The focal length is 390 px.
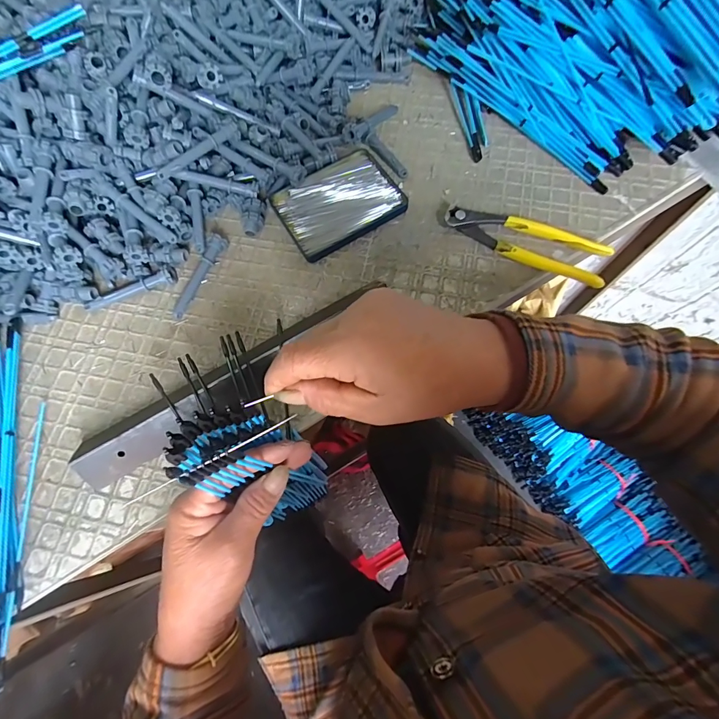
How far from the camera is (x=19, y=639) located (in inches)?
32.78

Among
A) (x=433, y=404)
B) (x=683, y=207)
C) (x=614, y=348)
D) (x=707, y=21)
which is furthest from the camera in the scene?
(x=683, y=207)

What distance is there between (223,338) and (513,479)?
935 millimetres

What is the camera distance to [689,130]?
0.372 meters

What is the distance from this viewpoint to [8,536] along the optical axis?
0.321 meters

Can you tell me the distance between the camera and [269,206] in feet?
1.414

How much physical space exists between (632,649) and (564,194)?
40.4cm

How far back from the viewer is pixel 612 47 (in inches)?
14.47

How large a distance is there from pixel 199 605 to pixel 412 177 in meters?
0.442

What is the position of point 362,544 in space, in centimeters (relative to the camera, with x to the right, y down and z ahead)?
(0.9, 47.8, 99.8)

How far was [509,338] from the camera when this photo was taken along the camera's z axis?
21.4 cm

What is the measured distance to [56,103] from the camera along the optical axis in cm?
38.6

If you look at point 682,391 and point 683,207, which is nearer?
point 682,391

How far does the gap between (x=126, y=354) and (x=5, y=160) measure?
22.0cm

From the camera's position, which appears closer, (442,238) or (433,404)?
(433,404)

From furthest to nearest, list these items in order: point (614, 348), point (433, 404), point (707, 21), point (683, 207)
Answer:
point (683, 207), point (707, 21), point (614, 348), point (433, 404)

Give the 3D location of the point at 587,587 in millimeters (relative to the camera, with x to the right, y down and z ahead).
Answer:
(135, 135, 230)

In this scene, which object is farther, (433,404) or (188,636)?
(188,636)

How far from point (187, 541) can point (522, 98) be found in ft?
1.712

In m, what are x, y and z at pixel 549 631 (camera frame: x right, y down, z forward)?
(0.103, 0.147, 0.209)

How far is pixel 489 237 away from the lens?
401 mm

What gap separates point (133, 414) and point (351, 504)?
777 mm

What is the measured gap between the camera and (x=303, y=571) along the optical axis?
478 mm
